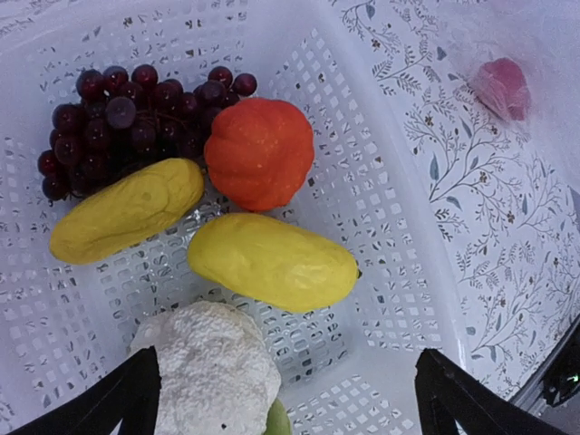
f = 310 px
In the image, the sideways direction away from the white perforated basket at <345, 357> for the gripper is left.
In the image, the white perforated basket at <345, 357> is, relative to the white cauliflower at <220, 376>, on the right.
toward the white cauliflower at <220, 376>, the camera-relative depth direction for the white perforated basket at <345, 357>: closer
